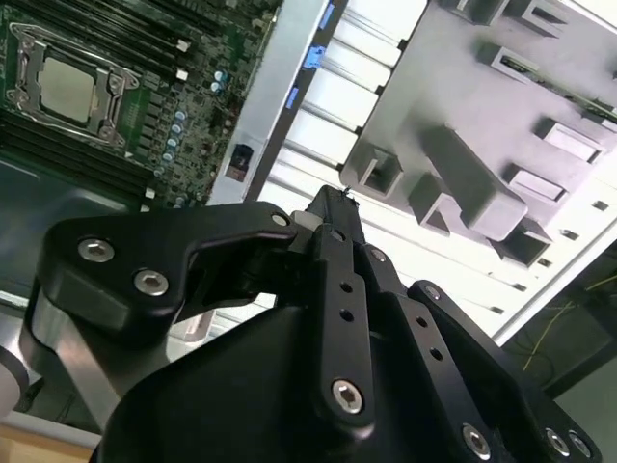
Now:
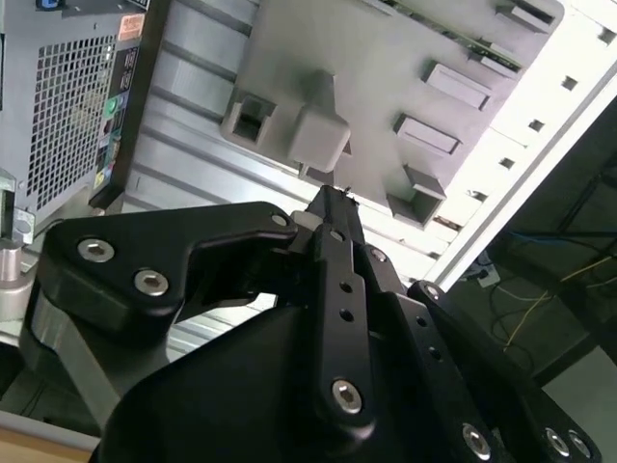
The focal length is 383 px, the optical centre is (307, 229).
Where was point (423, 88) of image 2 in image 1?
[535, 142]
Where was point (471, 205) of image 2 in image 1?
[563, 243]
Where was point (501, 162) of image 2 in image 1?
[595, 205]
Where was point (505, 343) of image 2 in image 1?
[530, 352]
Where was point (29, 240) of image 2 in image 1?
hidden
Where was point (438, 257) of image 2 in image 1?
[524, 289]
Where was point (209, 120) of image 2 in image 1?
[331, 168]
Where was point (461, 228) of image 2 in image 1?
[550, 263]
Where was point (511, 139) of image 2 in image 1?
[608, 185]
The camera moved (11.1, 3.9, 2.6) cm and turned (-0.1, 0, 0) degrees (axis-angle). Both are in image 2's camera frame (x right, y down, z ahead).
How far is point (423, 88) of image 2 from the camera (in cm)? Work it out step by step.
In image 1: (535, 142)
Lens distortion: small
Without the rotation = (535, 142) rotated by (0.1, 0, 0) degrees = (535, 141)
Parallax in x = 535 − 423 = 112 px
Pixels from centre = 535 − 307 = 228 px
Depth = (focal length × move right − pixels from centre × move ahead) ÷ parallax = (383 × 11.1 − 228 × 2.6) ÷ 112 = (4251.3 − 592.8) ÷ 112 = 3658.5 ÷ 112 = 32.7 cm
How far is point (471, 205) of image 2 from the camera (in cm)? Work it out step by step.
In image 1: (563, 243)
Lens distortion: small
Without the rotation = (563, 243) rotated by (0.1, 0, 0) degrees = (563, 242)
Parallax in x = 563 − 471 = 92 px
Pixels from centre = 563 − 307 = 256 px
Depth = (focal length × move right − pixels from centre × move ahead) ÷ parallax = (383 × 11.1 − 256 × 2.6) ÷ 92 = (4251.3 − 665.6) ÷ 92 = 3585.7 ÷ 92 = 39.0 cm
